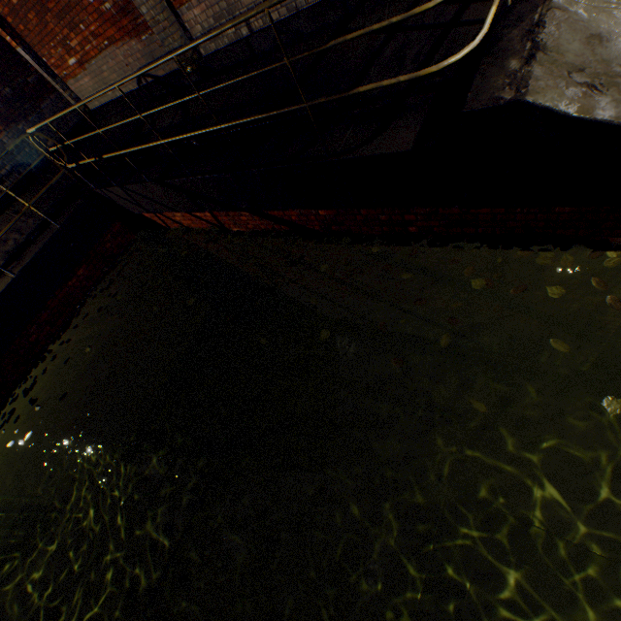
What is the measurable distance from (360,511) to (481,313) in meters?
4.52

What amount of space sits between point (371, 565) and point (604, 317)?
5.52 metres

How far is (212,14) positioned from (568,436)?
8712 mm

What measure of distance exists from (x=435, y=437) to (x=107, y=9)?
981 cm

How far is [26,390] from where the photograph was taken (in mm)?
5949

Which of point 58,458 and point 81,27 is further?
point 58,458

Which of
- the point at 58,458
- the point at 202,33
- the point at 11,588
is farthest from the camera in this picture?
the point at 58,458

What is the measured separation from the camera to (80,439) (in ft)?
24.1

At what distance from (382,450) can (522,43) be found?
6.33 m

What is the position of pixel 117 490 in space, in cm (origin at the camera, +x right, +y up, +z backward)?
(-517, -483, -833)

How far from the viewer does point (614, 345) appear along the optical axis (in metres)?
4.41

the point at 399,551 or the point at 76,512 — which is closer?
the point at 399,551

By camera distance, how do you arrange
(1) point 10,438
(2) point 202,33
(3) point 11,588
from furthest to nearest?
(1) point 10,438 > (3) point 11,588 > (2) point 202,33

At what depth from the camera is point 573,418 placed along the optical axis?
502 cm

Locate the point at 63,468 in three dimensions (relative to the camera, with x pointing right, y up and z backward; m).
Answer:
(-8.00, -5.11, -10.05)

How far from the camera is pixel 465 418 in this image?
5812mm

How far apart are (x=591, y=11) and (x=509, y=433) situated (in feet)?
18.2

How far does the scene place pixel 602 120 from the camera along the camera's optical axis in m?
2.06

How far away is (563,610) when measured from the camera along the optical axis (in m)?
4.48

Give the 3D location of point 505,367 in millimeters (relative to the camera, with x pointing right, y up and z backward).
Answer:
(3475, -1014, -5547)

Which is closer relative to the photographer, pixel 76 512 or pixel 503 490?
pixel 503 490

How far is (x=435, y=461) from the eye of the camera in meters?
5.86

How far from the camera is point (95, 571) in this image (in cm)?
770
